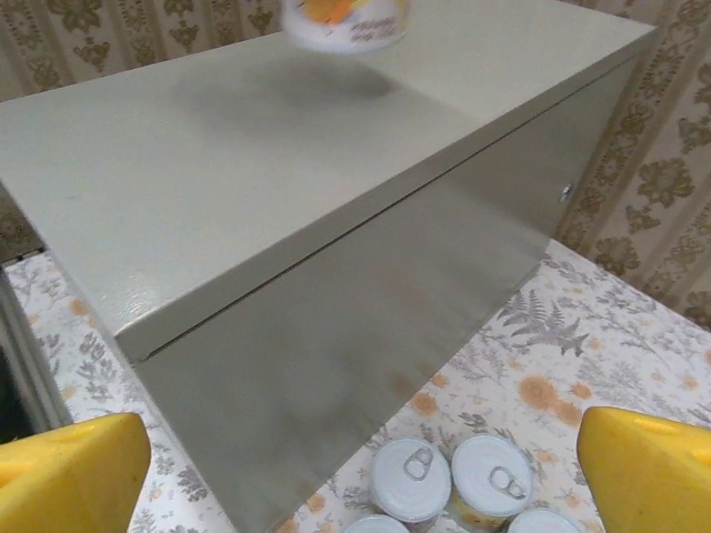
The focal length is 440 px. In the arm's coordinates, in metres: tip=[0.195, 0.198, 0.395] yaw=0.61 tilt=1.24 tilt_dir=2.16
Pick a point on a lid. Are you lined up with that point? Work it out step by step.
Lid: pixel (411, 482)
Spot straight below the gripper: (358, 486)
Gap right in the image ≈ 0.060 m
Gap up in the image ≈ 0.102 m
Image right, in the arm's axes = (cos(yaw), sin(yaw)) = (cos(0.61), sin(0.61)) = (0.820, 0.573)
Image up, in the arm's axes = (-sin(yaw), cos(yaw)) = (-0.573, 0.820)
Move = gap right × image right + gap up × image up = 0.060 × (0.820, 0.573) + 0.102 × (-0.573, 0.820) = (-0.009, 0.118) m
Target = tip + move = (0.195, 0.198) + (-0.009, 0.118) = (0.186, 0.316) m
Length of the move = √((-0.009)² + 0.118²) = 0.118 m
Lined up (within 0.02 m)? 0.118 ≥ 0.02, so no
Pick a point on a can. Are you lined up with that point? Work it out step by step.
Can: pixel (337, 27)
Spot straight below the gripper: (358, 486)
Gap right in the image ≈ -0.011 m
Gap up in the image ≈ 0.203 m
Image right, in the arm's axes = (cos(yaw), sin(yaw)) = (cos(0.61), sin(0.61)) = (0.820, 0.573)
Image up, in the arm's axes = (-sin(yaw), cos(yaw)) = (-0.573, 0.820)
Move = gap right × image right + gap up × image up = -0.011 × (0.820, 0.573) + 0.203 × (-0.573, 0.820) = (-0.125, 0.160) m
Target = tip + move = (0.195, 0.198) + (-0.125, 0.160) = (0.070, 0.358) m
Length of the move = √((-0.125)² + 0.160²) = 0.203 m
Lined up (within 0.02 m)? 0.203 ≥ 0.02, so no
